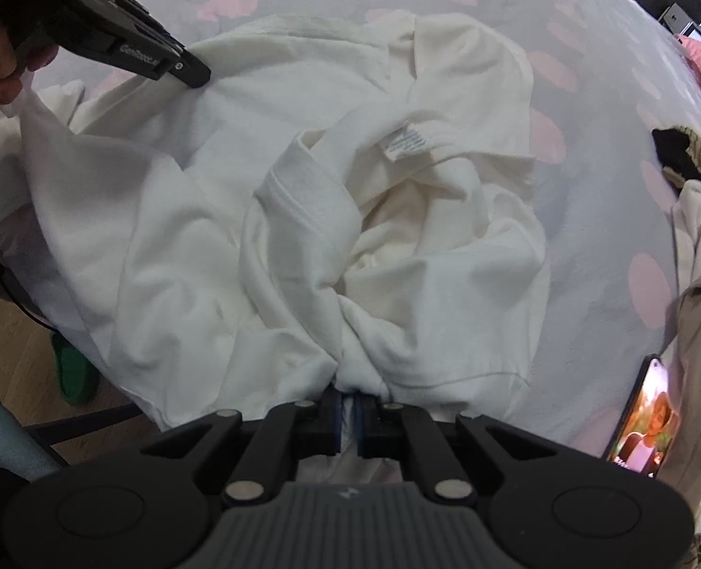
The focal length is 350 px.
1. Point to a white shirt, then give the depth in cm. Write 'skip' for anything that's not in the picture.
(309, 249), 14cm
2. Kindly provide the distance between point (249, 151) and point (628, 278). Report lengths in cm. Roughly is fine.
about 30cm
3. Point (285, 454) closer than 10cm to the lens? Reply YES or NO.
YES
